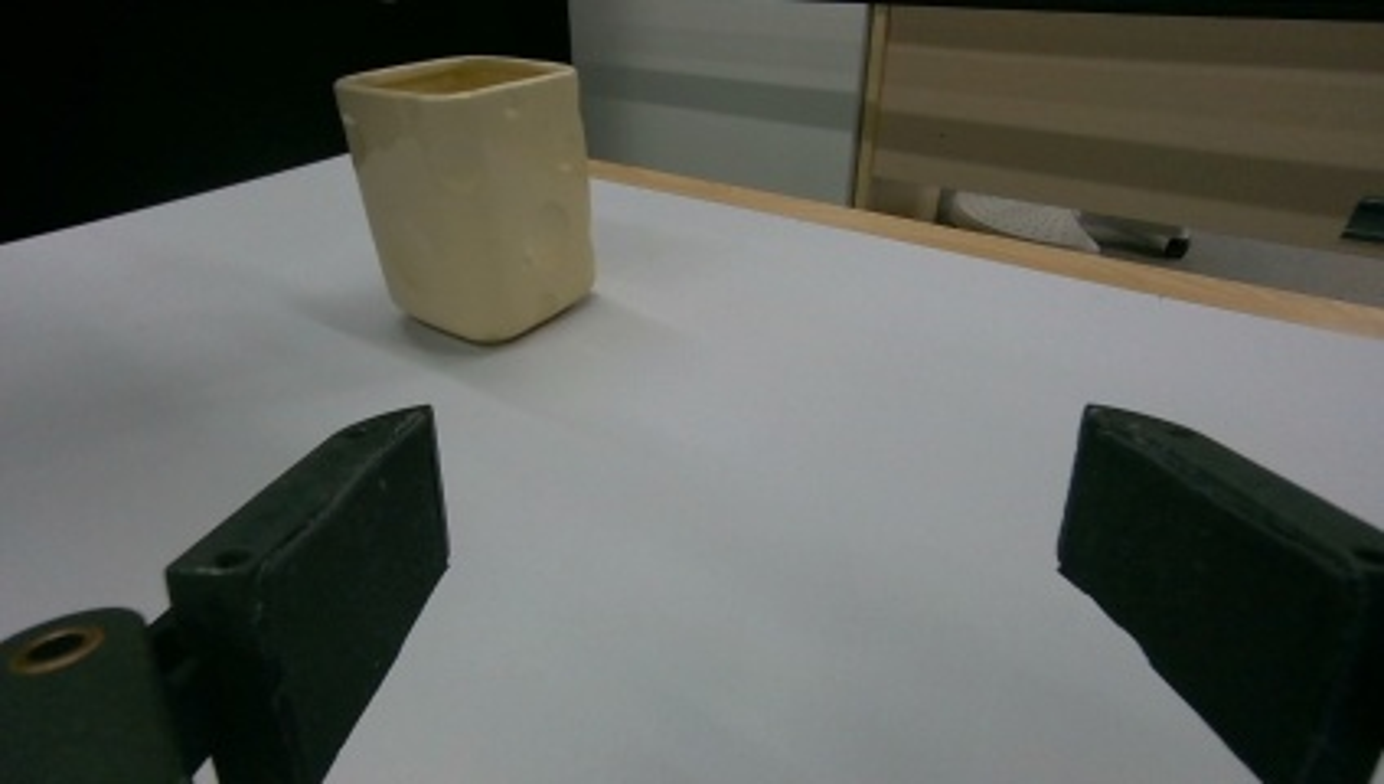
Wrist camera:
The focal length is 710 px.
- With the gripper opened to 20 cm, will the cream square cup at column 465, row 122 fit between the fingers? (Y/N)
- Y
